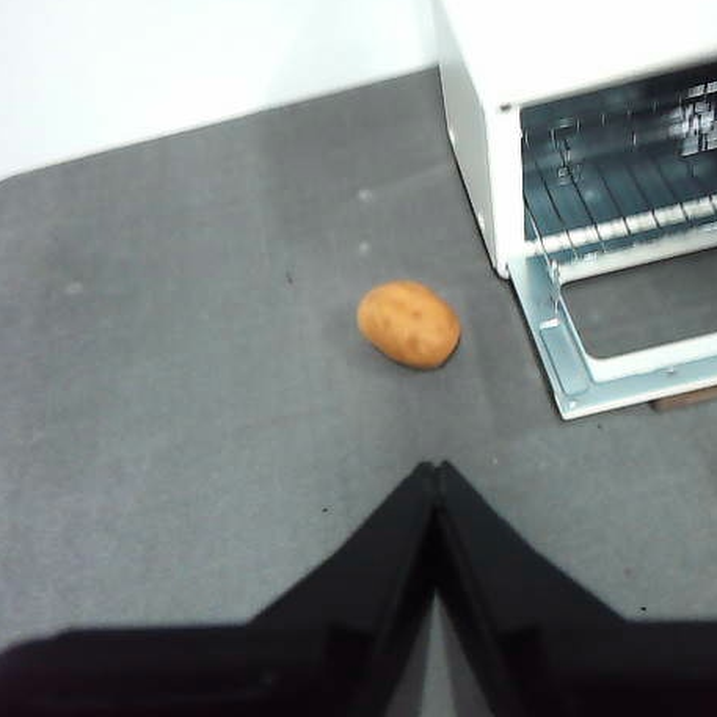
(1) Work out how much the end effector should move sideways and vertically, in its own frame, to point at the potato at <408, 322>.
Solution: Go 21 mm left and 111 mm down.
